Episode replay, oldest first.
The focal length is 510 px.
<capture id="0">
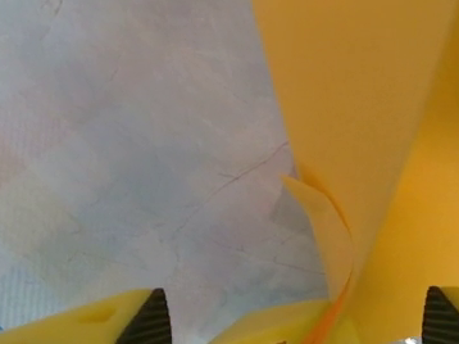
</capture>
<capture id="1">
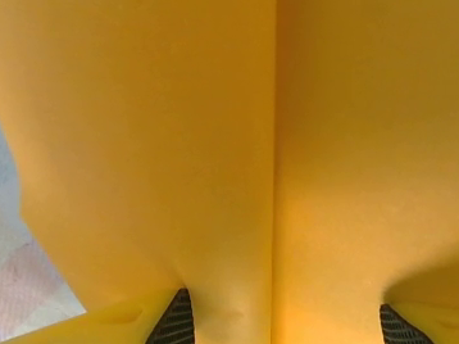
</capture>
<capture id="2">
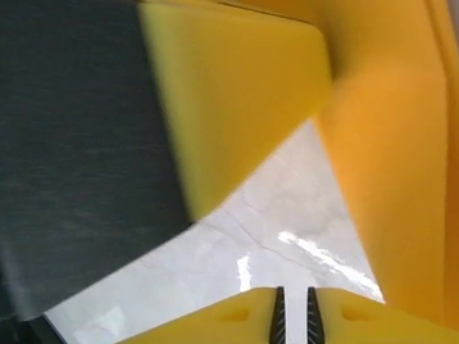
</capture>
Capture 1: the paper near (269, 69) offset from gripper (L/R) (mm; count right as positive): -4
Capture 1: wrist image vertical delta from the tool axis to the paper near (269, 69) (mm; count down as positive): -49
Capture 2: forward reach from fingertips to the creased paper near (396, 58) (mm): 21
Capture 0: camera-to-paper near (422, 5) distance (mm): 101
